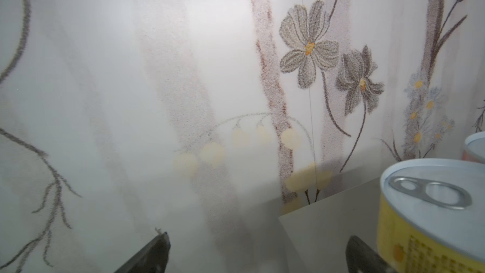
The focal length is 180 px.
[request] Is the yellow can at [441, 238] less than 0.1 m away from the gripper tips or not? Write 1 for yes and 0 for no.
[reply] 1
